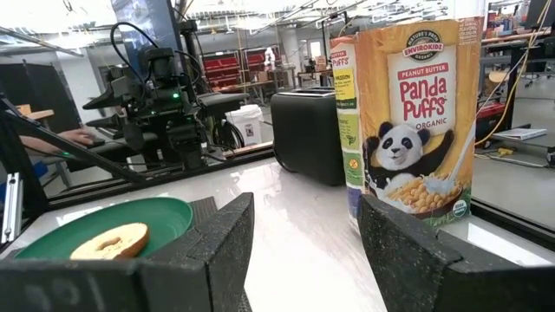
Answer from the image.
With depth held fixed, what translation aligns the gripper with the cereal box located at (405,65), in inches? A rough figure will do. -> Right: 5 inches; up: 2 inches.
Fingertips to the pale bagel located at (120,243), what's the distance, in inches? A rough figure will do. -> Roughly 16 inches.
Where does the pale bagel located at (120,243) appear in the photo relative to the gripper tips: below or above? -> Below.
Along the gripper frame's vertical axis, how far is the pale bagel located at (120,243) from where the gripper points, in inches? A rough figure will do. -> Down: 8 inches.
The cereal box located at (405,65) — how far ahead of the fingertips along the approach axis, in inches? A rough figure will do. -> Roughly 9 inches.
